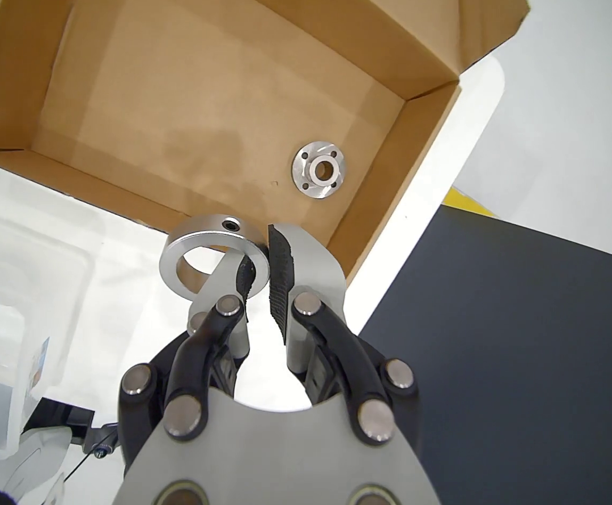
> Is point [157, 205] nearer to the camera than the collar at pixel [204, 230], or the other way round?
The collar at pixel [204, 230]
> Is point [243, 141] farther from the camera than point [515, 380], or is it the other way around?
Point [515, 380]
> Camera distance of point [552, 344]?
56.9 cm
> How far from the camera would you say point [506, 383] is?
61.7 cm
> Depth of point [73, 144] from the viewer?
20.0 cm
